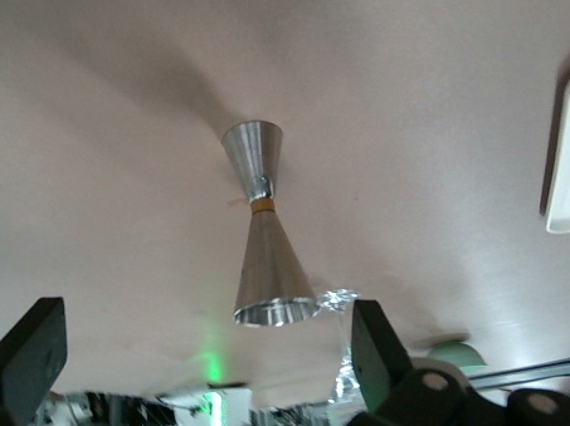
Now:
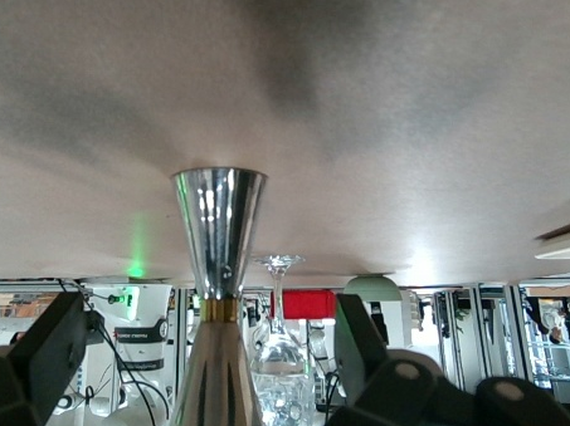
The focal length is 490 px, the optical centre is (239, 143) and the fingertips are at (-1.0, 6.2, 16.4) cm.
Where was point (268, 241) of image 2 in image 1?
[313, 260]
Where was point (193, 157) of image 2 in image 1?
[232, 112]
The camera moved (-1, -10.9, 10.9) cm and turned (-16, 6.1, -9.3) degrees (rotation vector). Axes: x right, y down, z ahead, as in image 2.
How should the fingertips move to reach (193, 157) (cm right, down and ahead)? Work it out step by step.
Match in image 1: (232, 112)
Lens distortion: small
With the camera's turn undone = (232, 112) rotated by (16, -6.1, 9.3) degrees = (195, -37)
Disparity in y = -37 - 157 = -194 px
Pixels from centre = -37 - 143 = -180 px
Depth = (focal length · move down - pixels from centre · move ahead) / disparity = (490 · (-10.9) - (-180) · 10.9) / (-194) = (-5341 - (-1962)) / (-194) = -3379 / (-194) = 17.4 cm
Right of the camera = (x - centre x) · depth / focal length = (193 - 239) · 17.4 / 490 = -1.6 cm
Down from the camera = (y - centre y) · depth / focal length = (157 - 143) · 17.4 / 490 = 0.5 cm
Offset = (right, down, depth) - fingertips = (-1.6, 0.5, 17.4) - (-1.0, 6.2, 16.4) = (-0.6, -5.7, 1.0) cm
Would the fingertips close on that exact spot? no
